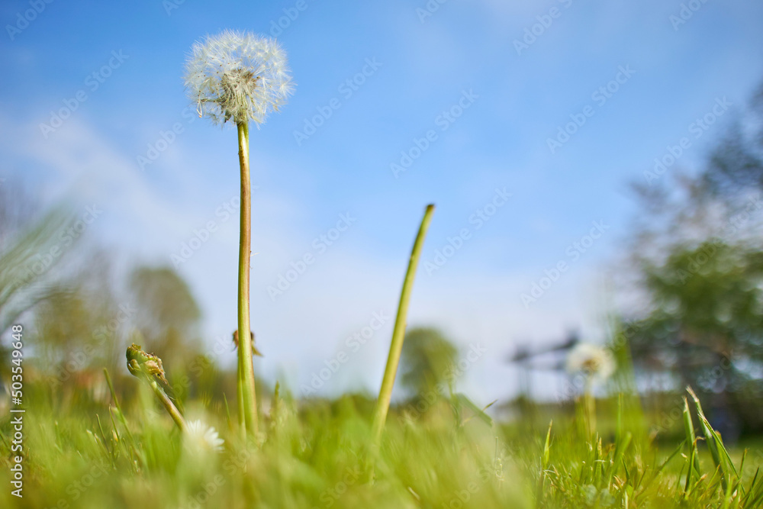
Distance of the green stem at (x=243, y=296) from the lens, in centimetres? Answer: approximately 23.0 cm
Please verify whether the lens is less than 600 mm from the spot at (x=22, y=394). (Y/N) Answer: Y
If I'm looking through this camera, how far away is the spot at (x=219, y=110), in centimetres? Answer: approximately 24.2 cm
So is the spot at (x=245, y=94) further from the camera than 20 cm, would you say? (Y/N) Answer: Y
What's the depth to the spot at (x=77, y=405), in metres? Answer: approximately 0.280 m
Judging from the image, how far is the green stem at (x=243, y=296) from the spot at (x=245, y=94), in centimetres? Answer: approximately 8.9 cm
